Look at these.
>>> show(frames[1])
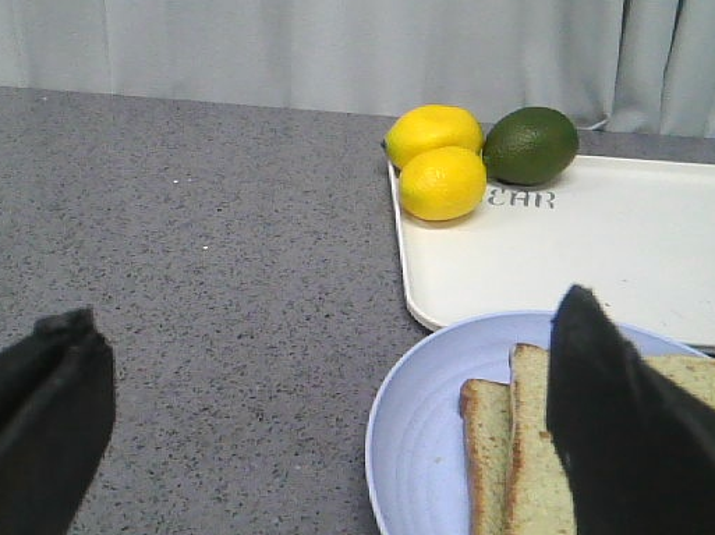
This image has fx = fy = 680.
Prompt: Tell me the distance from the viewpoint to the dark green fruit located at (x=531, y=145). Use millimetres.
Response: 570

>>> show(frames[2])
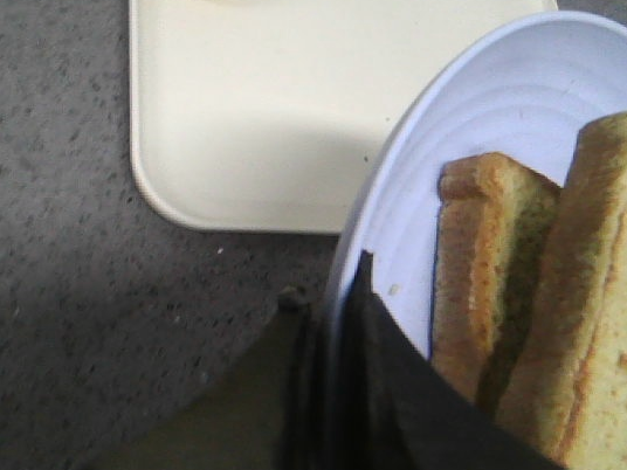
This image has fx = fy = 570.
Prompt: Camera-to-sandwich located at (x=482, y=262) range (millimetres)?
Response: 172

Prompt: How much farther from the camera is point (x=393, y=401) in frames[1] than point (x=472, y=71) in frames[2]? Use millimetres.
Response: 184

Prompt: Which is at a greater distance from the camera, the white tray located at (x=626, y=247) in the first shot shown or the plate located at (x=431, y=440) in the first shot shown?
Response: white tray

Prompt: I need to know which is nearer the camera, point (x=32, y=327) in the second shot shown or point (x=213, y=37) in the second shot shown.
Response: point (x=32, y=327) in the second shot shown

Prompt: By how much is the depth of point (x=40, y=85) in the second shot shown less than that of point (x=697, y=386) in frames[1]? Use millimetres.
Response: 101

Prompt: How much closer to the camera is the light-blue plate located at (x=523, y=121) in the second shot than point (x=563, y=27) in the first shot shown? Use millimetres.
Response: 479

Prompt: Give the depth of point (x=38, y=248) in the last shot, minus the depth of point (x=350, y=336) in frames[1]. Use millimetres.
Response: -187

